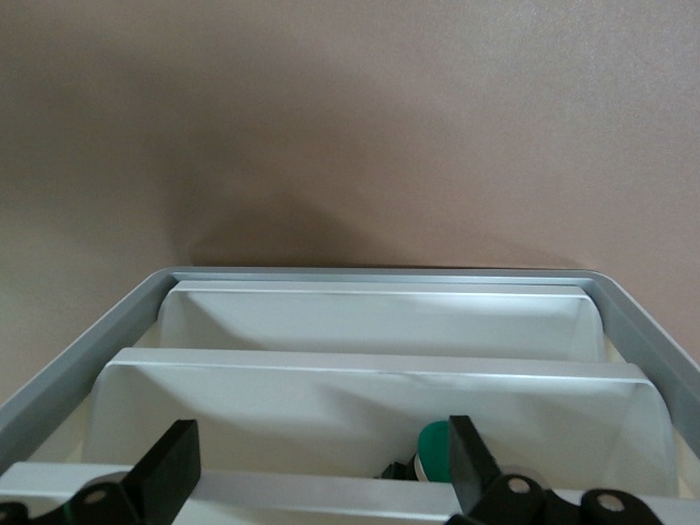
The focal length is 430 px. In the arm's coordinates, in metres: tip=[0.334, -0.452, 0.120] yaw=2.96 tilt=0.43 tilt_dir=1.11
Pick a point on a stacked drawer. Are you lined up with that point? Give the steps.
Stacked drawer: at (372, 377)
Going straight down, the gripper lands at: (338, 374)
Offset right in the image ≈ 0.015 m
Offset up in the image ≈ -0.001 m
Image right, in the arm's axes = (cos(yaw), sin(yaw)) = (cos(2.96), sin(2.96)) = (-0.984, 0.181)
Image up, in the arm's axes = (-sin(yaw), cos(yaw)) = (-0.181, -0.984)
Move = offset right × image right + offset up × image up = 0.015 × (-0.984, 0.181) + (-0.001) × (-0.181, -0.984) = (-0.015, 0.004) m
Target = tip + move = (0.334, -0.452) + (-0.015, 0.004) = (0.319, -0.448) m
Distance to move = √((-0.015)² + 0.004²) = 0.016 m
Lined up (within 0.02 m)? 0.016 < 0.02, so yes
